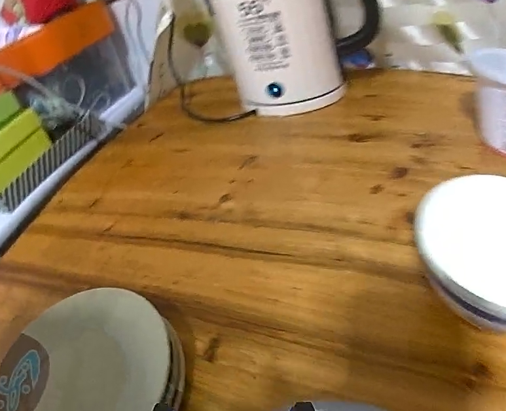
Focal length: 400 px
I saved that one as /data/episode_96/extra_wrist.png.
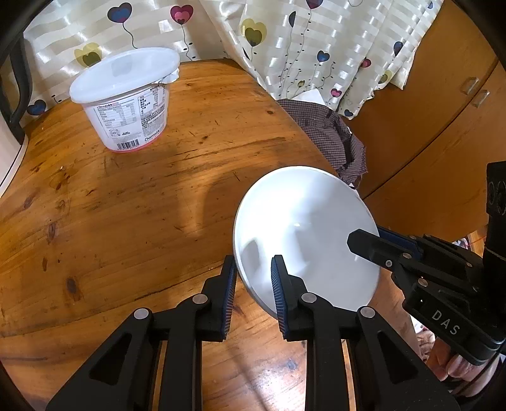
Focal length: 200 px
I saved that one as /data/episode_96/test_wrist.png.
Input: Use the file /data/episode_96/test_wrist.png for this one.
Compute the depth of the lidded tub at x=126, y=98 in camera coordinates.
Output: 11.5 centimeters
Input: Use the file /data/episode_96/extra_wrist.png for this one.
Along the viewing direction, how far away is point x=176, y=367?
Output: 22.5 centimeters
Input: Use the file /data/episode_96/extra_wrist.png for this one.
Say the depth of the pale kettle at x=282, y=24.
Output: 43.7 centimeters
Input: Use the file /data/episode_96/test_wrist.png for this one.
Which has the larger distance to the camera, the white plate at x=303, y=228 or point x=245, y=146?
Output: point x=245, y=146
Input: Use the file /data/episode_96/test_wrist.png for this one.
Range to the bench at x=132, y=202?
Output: 15.8 centimeters
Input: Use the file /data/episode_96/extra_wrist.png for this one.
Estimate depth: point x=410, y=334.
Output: 23.0 centimeters
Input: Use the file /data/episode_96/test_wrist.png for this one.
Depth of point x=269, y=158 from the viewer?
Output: 21.7 centimeters
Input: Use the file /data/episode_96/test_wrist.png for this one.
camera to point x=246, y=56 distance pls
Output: 27.6 centimeters
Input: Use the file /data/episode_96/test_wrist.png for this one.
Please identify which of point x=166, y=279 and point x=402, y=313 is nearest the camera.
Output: point x=166, y=279
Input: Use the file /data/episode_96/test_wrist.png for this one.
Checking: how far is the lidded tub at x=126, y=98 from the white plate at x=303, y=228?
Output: 18.8 centimeters
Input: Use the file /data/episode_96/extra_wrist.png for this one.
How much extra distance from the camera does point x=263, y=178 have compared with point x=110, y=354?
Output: 15.8 centimeters
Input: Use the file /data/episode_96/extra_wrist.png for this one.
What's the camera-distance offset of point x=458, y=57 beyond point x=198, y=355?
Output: 26.7 centimeters
